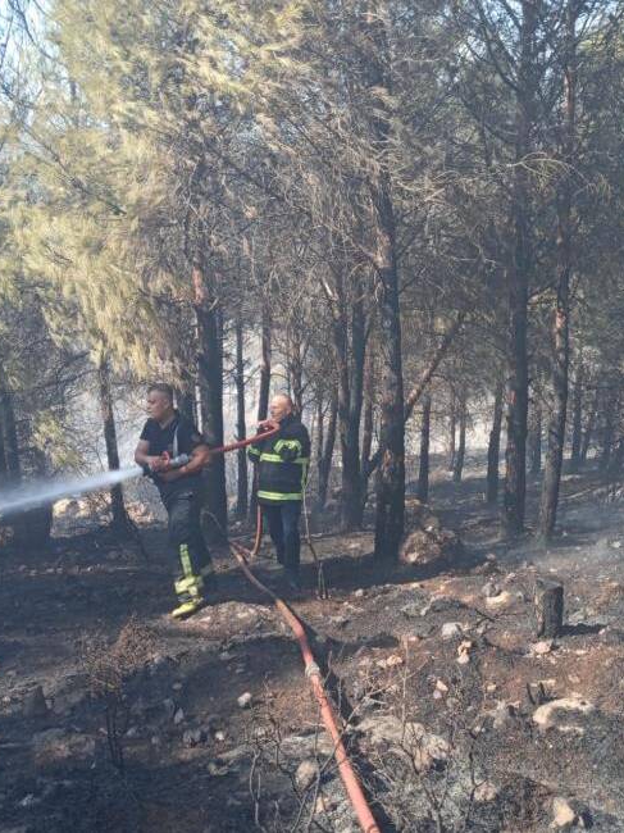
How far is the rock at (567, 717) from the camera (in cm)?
505.9
